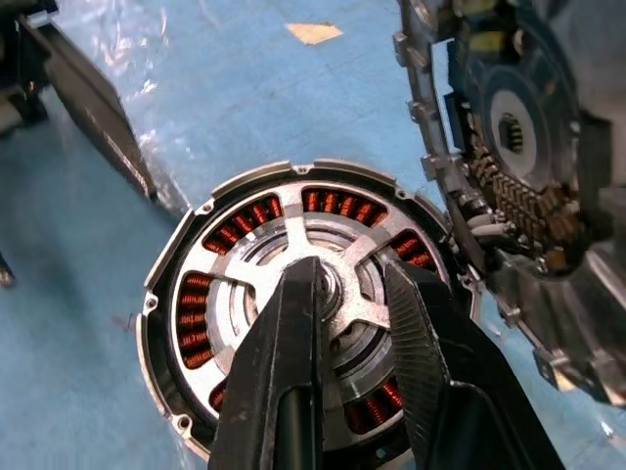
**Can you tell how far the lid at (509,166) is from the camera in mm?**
74

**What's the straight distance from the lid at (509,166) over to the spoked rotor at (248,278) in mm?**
65

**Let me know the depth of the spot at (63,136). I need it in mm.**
180

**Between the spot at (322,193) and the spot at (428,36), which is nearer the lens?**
spot at (428,36)

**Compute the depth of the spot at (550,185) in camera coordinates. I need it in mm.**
65

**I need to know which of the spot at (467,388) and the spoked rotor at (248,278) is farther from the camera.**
spoked rotor at (248,278)

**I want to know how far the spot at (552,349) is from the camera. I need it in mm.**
75

